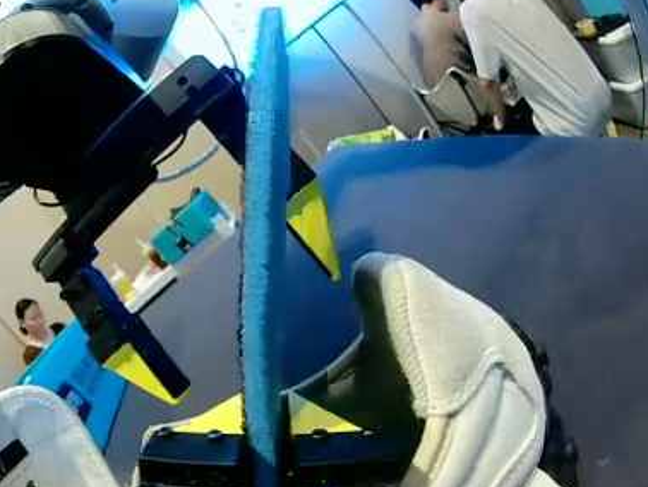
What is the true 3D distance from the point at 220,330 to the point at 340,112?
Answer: approx. 1.86 metres
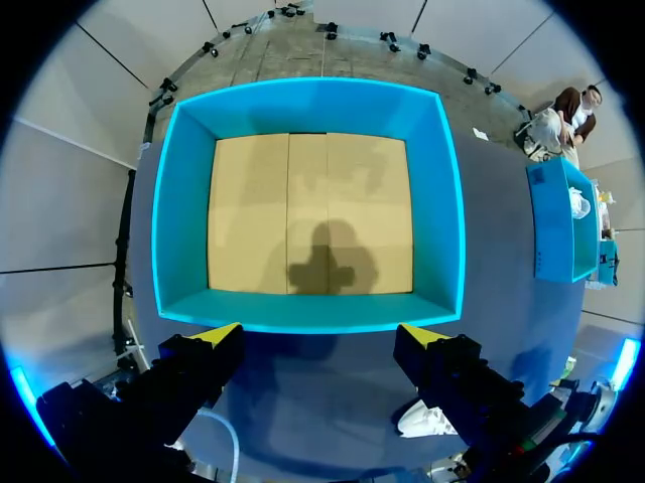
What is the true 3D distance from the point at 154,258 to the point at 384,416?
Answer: approx. 0.52 metres
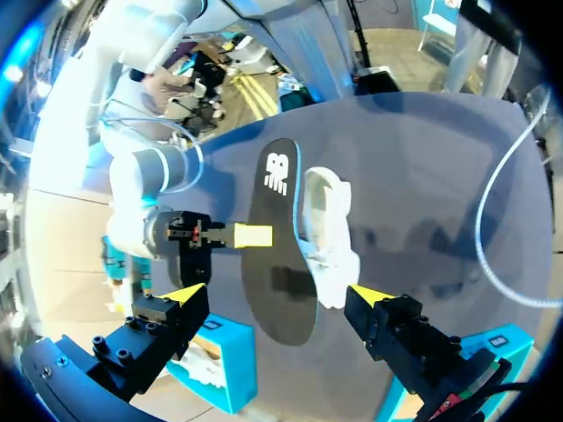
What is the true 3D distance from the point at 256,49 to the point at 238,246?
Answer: approx. 2.07 metres
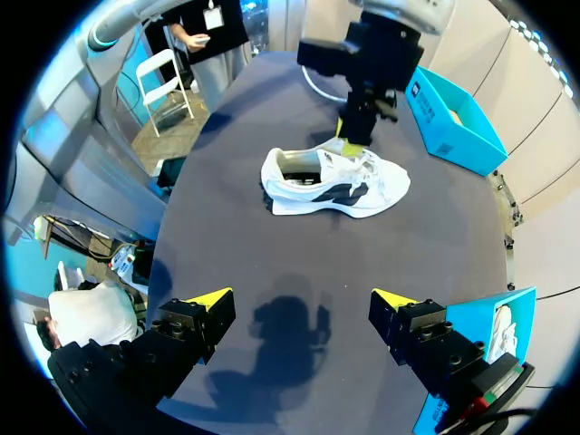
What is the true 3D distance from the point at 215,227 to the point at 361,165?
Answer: approx. 0.29 metres
